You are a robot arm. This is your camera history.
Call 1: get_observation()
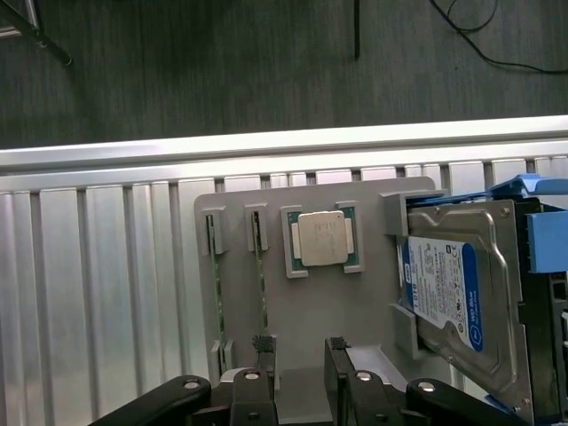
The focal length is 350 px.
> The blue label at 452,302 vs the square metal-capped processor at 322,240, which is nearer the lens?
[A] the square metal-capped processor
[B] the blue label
B
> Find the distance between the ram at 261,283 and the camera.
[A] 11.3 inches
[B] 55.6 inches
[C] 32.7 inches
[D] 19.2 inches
A
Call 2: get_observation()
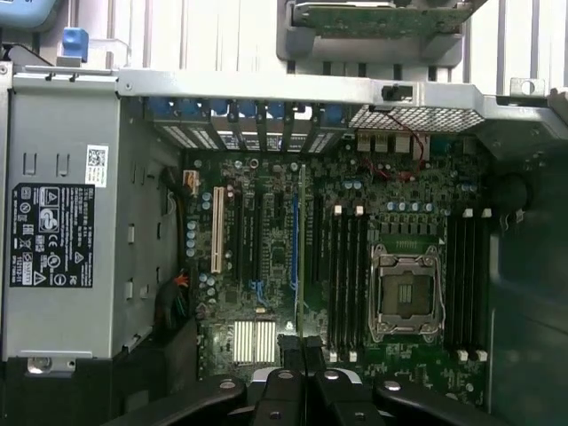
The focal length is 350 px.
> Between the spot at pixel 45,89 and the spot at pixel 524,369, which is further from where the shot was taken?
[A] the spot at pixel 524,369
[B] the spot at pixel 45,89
A
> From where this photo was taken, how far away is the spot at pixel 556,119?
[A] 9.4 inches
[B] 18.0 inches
A
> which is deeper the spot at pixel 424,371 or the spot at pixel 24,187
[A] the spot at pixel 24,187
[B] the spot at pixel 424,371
B
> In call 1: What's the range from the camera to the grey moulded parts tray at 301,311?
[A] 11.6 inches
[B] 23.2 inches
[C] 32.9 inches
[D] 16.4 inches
A
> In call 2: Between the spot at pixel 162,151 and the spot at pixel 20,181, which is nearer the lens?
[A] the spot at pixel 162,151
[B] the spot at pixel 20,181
B
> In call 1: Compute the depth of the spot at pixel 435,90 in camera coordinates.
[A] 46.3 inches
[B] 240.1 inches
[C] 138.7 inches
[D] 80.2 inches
A
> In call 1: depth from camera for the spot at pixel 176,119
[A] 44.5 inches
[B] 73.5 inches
A
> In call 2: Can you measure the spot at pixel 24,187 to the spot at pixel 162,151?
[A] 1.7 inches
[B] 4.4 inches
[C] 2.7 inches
B
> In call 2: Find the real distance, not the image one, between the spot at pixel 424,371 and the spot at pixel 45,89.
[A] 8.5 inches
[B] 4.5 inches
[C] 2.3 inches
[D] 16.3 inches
D
